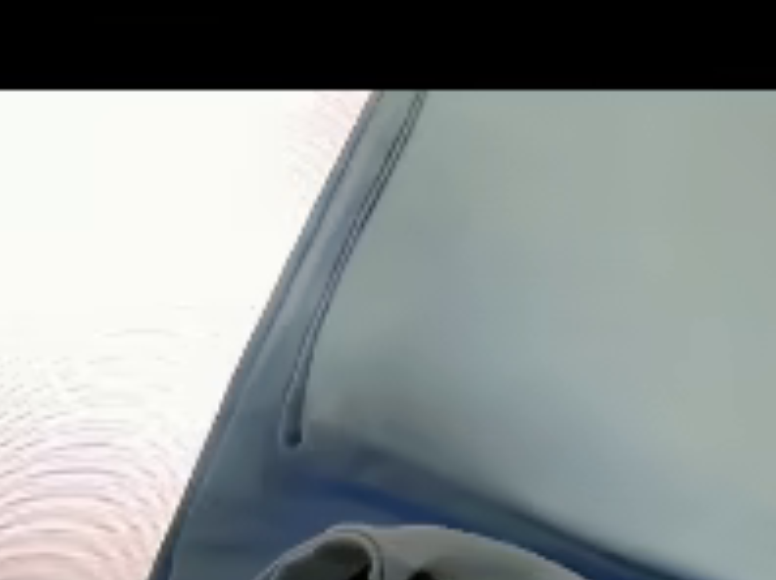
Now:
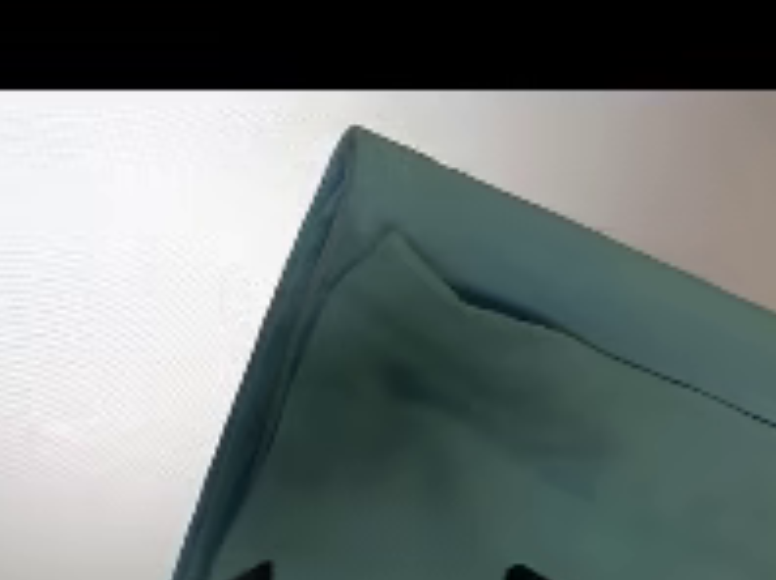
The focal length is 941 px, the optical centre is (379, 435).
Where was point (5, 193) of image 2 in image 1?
out of view
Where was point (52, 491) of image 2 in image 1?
[149, 150]
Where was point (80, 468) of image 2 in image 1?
[186, 128]
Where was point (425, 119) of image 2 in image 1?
out of view
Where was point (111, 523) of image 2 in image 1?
[208, 209]
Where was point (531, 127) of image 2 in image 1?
out of view
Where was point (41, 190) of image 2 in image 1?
out of view
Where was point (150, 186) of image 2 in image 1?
out of view
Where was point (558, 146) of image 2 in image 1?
out of view
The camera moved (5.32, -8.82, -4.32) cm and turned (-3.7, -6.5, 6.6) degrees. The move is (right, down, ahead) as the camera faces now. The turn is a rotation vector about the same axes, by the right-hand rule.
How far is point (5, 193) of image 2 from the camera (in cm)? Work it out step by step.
In image 1: out of view, so can't triangulate
Depth by eye ≈ 23.2 cm
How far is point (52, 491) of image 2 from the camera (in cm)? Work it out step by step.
In image 1: (149, 150)
Lens distortion: small
With the camera's turn undone = (149, 150) rotated by (3.7, 6.5, -6.6) degrees = (221, 112)
Parallax in y = 112 − 491 = -379 px
Pixels from centre = 112 − 435 = -323 px
Depth = (focal length × move down − pixels from centre × move ahead) / parallax = (941 × (-8.82) − (-323) × (-4.32)) / (-379) = (-8299.62 − 1395.36) / (-379) = -9694.98 / (-379) = 25.6 cm
